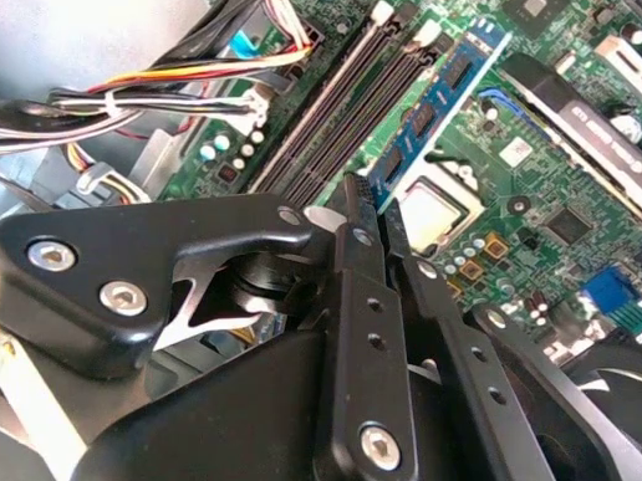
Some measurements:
(1) How far does pixel (365, 459) lie from the point of view of this shot? Give it in cm.
Solution: It's roughly 6.4 cm from the lens.
(2) Based on this photo, what's the distance between pixel (365, 459) and pixel (74, 159)? Give it in cm.
Solution: About 22.4 cm, straight-line.
(3) How far is pixel (602, 459) from pixel (98, 305)? Give it in cm.
Solution: roughly 9.1 cm
(4) Could you estimate how far pixel (304, 287) is from the camera? Give it in cm.
Solution: 12.0 cm.
(5) Which one is farther, camera-wise: pixel (602, 459) or pixel (74, 159)?
Solution: pixel (74, 159)
(6) Compare the depth of pixel (464, 143) and pixel (98, 305). Which is farther?
Solution: Pixel (464, 143) is further.
